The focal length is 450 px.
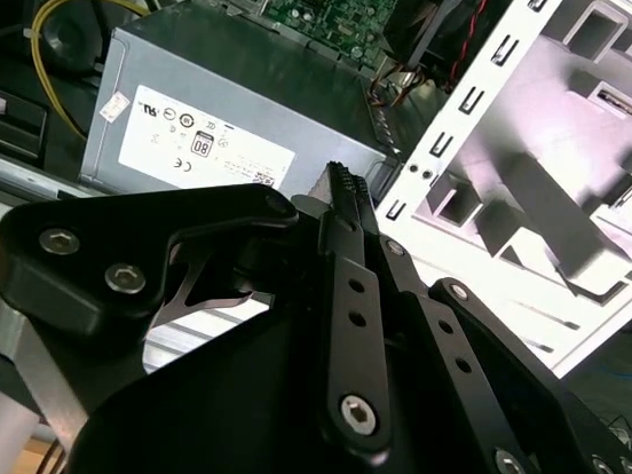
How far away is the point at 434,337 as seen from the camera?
0.288ft

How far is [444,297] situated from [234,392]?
6.4cm

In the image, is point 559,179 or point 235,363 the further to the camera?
point 559,179

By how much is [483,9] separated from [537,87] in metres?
0.203

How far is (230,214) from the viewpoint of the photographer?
0.104 m

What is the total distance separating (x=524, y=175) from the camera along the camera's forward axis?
365 millimetres

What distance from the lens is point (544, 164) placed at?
382 millimetres

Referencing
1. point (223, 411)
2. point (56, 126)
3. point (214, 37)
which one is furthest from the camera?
point (56, 126)

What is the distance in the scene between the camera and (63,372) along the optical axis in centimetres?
6.7

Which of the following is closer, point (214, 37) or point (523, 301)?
point (214, 37)

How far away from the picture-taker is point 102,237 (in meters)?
0.080

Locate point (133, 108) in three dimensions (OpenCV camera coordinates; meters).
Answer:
(-0.084, -0.059, 0.204)

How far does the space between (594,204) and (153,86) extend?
0.375m

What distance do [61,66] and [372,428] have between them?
37.8cm

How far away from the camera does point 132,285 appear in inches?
2.88

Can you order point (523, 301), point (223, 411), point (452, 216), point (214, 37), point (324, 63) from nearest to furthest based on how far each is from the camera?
point (223, 411) → point (214, 37) → point (324, 63) → point (452, 216) → point (523, 301)

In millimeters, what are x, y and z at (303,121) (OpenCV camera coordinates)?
(-6, -53, 207)

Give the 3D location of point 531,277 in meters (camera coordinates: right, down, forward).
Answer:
(0.216, 0.040, 0.457)

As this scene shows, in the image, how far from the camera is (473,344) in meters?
0.105

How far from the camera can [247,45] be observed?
259 mm

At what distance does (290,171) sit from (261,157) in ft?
0.050

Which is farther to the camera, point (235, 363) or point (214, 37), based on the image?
point (214, 37)

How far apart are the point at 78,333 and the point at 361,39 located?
0.301m
